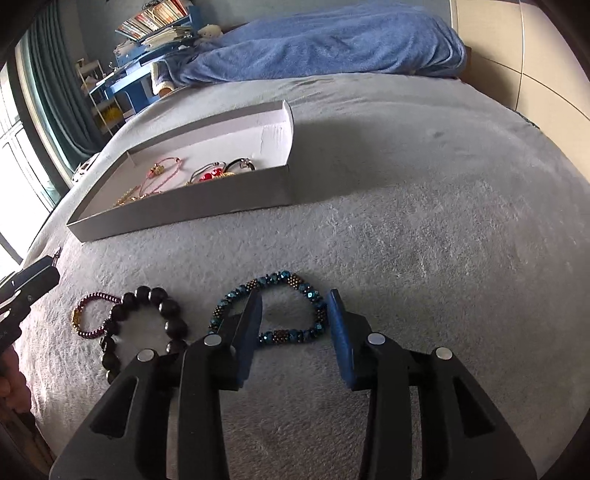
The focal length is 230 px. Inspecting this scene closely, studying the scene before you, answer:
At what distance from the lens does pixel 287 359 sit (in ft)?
0.345

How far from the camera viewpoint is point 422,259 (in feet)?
0.428

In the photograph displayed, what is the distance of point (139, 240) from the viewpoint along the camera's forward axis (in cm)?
18.5

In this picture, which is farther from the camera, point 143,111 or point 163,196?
point 143,111

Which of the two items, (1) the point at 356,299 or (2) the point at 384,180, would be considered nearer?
(1) the point at 356,299

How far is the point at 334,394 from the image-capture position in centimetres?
8.9

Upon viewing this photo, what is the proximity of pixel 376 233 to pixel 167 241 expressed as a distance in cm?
16.8

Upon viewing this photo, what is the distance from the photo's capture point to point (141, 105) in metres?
1.331

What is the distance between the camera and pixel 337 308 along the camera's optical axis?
3.80 inches

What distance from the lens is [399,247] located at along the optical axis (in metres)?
0.138

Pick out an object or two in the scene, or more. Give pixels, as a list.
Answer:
- dark wooden bead bracelet [170, 306]
- garnet-and-gold bracelet [93, 297]
- blue beaded bracelet [291, 335]

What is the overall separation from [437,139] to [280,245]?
25.5cm

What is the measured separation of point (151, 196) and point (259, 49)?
92.8 centimetres

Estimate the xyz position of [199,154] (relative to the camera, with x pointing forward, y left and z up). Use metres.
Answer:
(0.277, 0.127, 0.120)

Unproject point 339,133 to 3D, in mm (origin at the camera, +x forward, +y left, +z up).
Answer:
(259, -60, 137)

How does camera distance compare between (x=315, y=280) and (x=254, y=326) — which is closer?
(x=254, y=326)

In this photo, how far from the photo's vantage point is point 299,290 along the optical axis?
0.130 m

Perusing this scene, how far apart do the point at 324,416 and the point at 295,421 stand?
1.4cm
